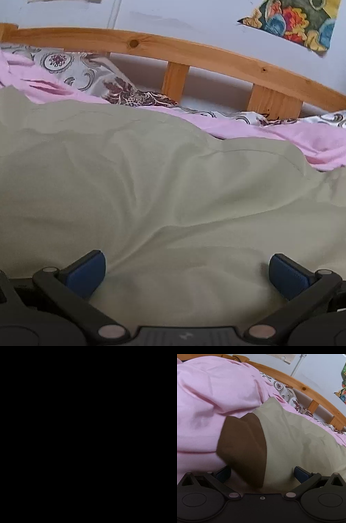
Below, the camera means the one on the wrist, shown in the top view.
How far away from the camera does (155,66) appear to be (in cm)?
51.8

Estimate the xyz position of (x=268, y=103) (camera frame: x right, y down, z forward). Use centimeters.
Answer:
(19.6, -14.8, 49.2)

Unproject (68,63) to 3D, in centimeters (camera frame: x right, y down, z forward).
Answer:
(-20.8, -21.9, 44.4)

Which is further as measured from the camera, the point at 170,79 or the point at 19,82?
the point at 170,79

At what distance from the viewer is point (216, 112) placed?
1.573 feet

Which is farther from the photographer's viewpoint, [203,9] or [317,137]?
[203,9]

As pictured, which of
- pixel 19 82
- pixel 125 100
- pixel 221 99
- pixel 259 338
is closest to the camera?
pixel 259 338

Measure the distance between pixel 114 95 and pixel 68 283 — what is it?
42.8 cm

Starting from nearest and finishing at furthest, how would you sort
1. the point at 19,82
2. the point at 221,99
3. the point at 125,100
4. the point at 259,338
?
1. the point at 259,338
2. the point at 19,82
3. the point at 125,100
4. the point at 221,99

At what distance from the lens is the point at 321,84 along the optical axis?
459mm

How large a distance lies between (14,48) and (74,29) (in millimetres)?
148

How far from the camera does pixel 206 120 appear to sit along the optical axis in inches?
16.87

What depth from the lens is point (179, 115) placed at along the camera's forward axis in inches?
17.26

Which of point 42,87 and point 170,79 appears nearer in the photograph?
point 42,87

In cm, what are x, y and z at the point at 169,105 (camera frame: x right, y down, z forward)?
(-0.8, -12.8, 47.4)

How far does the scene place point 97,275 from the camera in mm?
108

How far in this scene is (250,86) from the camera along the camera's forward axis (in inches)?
19.71

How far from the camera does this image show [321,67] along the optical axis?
0.500m

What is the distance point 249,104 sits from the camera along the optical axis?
0.500 meters

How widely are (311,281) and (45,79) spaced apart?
0.471 m

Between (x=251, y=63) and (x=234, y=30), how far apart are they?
11.1cm

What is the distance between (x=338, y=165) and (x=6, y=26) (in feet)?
2.570

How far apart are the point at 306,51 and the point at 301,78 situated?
0.352 feet
